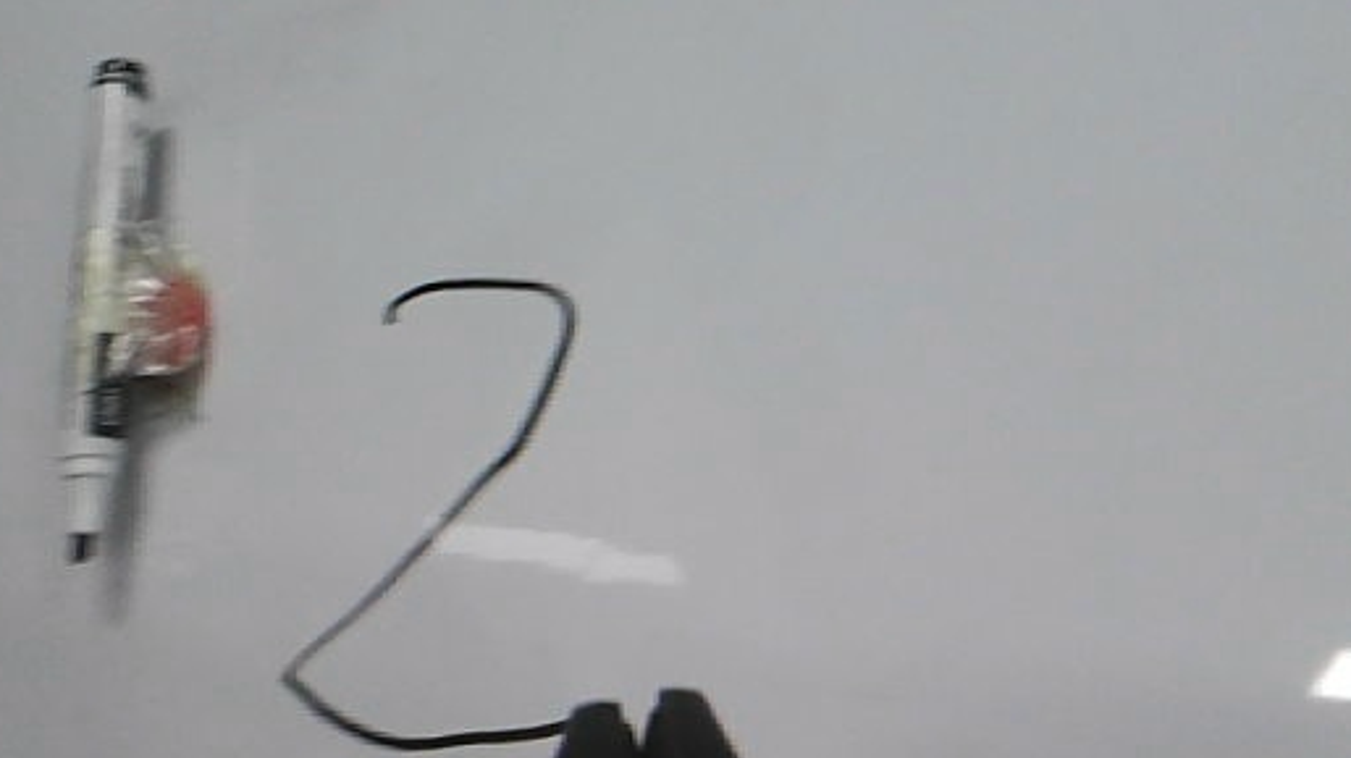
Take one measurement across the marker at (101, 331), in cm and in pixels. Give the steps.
Actual span ≈ 13.8 cm
Edges: (87, 560), (118, 58)
Apparent span = √((118 - 87)² + (560 - 58)²) = 503 px
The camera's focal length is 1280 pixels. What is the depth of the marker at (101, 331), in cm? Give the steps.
Distance = focal length · actual span / apparent span = 1280 · 13.8 / 503 = 35.1 cm
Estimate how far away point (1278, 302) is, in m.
0.223
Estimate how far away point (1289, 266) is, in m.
0.224
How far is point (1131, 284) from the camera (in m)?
0.235
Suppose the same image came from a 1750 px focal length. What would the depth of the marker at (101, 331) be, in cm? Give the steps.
Distance = focal length · actual span / apparent span = 1750 · 13.8 / 503 = 48.0 cm
